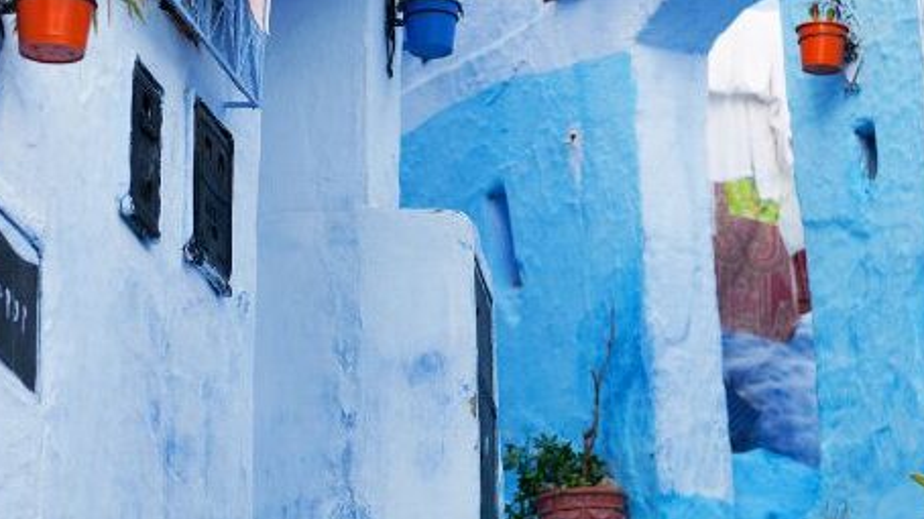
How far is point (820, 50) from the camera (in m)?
11.547
